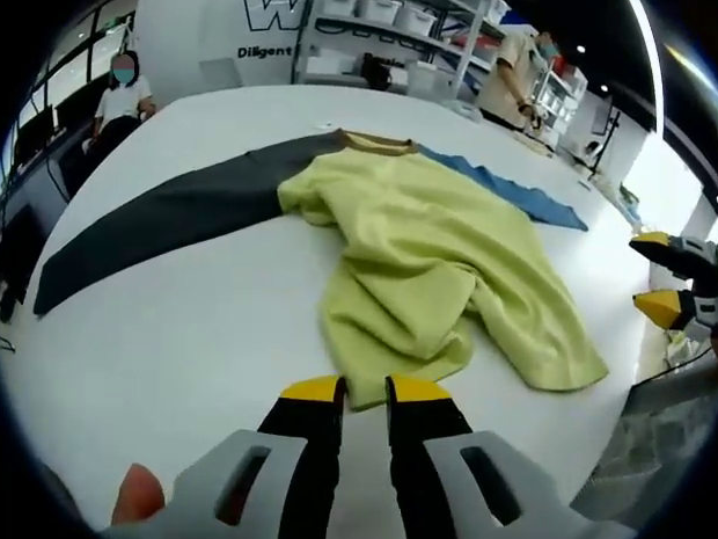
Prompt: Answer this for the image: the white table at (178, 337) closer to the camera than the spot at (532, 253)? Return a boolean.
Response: True

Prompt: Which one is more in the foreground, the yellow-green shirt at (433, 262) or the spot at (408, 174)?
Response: The yellow-green shirt at (433, 262)

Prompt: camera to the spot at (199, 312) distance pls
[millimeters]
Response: Around 131 millimeters

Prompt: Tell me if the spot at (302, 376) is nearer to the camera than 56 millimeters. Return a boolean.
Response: False

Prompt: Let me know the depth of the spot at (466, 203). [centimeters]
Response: Around 26.1 centimeters

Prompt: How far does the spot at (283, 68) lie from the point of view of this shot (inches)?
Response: Around 66.4 inches

